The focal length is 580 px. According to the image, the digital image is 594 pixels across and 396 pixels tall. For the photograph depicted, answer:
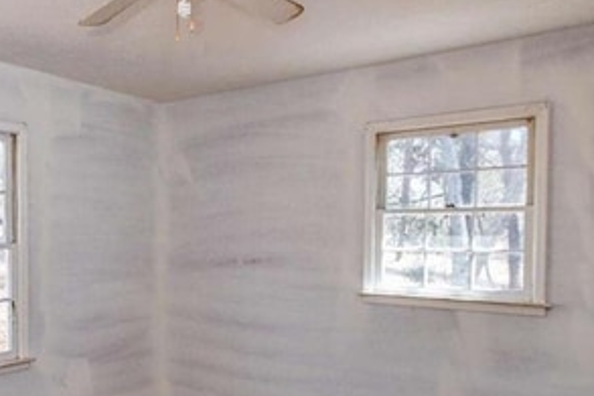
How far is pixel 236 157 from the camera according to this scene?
4177 millimetres

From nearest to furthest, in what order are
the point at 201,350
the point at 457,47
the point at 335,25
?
the point at 335,25, the point at 457,47, the point at 201,350

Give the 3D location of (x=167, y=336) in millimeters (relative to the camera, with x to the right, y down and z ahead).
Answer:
(-1027, 1085, 4400)

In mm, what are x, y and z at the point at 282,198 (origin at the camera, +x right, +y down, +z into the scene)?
(-123, 5, 3992)

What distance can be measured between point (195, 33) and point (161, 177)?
5.71 ft

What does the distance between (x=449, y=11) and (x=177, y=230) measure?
243 centimetres

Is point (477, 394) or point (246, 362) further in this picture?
point (246, 362)

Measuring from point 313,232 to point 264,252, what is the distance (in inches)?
15.4

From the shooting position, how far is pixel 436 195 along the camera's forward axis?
362 cm

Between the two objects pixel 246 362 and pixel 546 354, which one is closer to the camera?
pixel 546 354

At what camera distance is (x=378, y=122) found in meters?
3.70

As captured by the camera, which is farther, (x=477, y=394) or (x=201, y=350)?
(x=201, y=350)

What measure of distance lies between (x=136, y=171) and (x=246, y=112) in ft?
3.05

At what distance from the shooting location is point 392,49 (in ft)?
11.4

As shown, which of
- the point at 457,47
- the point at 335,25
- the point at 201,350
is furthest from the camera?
the point at 201,350

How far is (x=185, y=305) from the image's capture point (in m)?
4.34

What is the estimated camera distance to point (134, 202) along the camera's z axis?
4226 mm

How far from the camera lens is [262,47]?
10.7 feet

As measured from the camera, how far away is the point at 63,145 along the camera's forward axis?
12.0 feet

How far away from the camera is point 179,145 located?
4410 millimetres

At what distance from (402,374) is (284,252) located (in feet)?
3.43

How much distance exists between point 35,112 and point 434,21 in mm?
2326

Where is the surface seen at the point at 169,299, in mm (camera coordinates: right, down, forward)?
(-1010, 795, 4404)
